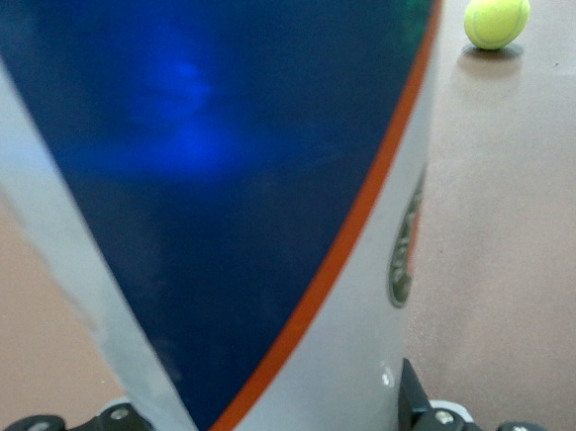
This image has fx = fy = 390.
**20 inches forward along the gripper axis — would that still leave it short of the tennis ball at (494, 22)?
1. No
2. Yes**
1

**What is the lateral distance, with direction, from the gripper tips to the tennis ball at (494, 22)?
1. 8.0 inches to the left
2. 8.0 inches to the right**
2

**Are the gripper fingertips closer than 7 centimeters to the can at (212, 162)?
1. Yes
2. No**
2

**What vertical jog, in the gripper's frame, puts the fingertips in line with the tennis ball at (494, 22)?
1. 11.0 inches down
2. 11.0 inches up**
2

